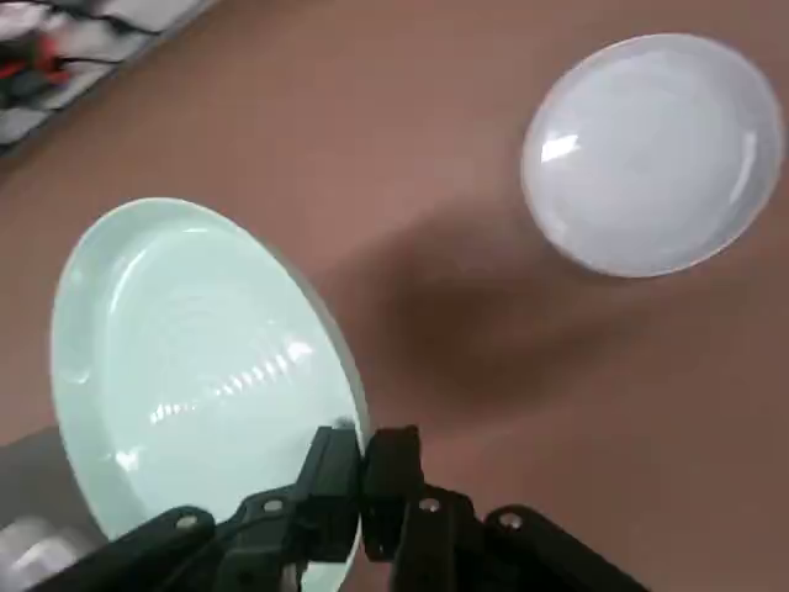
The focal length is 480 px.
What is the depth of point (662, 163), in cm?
37.9
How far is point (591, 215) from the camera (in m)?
0.400
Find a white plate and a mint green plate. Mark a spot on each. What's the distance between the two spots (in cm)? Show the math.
White plate: pixel (654, 148), depth ≈ 37.9 cm
Mint green plate: pixel (239, 397), depth ≈ 17.6 cm
Gap across the image ≈ 30.7 cm
Depth gap = 37.9 - 17.6 = 20.3 cm
Straight-line distance = √(gap across the image² + depth gap²) = √(30.7² + 20.3²) = 36.8 cm
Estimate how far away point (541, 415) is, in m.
0.442
